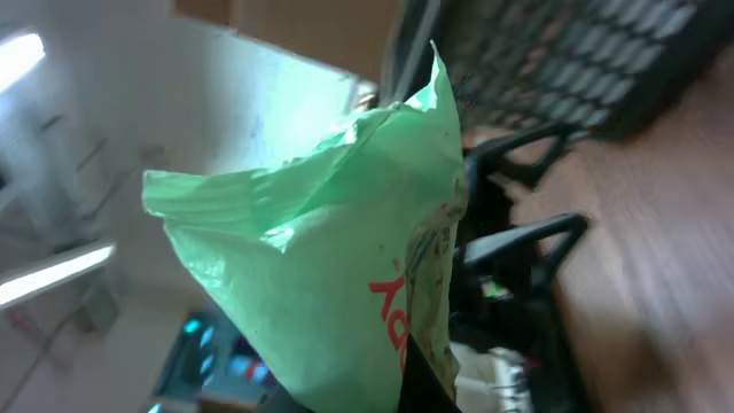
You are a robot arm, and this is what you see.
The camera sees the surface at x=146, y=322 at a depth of 3.8m.
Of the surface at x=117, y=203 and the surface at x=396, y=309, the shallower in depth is the surface at x=396, y=309.
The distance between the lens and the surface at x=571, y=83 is 0.4m.
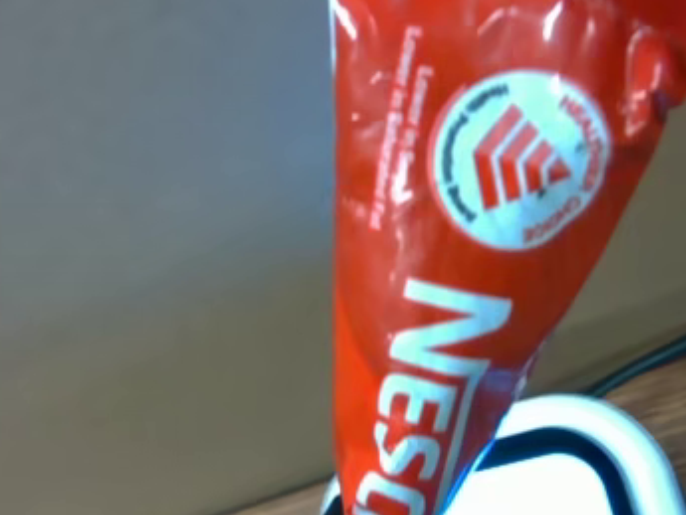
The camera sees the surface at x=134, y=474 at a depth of 0.3m.
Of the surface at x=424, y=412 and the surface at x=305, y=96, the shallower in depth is the surface at x=424, y=412.
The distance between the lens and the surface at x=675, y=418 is 0.2m.
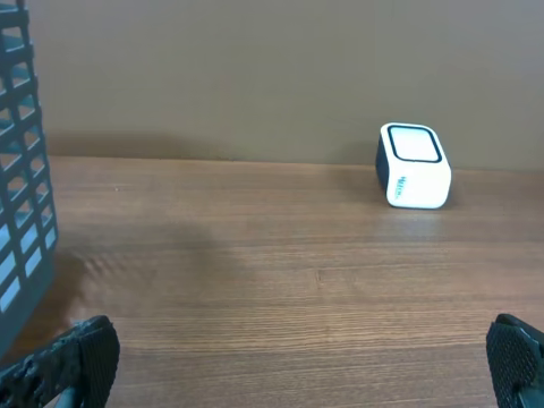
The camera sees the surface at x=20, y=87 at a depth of 0.3m.
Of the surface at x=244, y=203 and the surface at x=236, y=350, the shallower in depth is the surface at x=236, y=350.
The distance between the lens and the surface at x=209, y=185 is 0.5m.
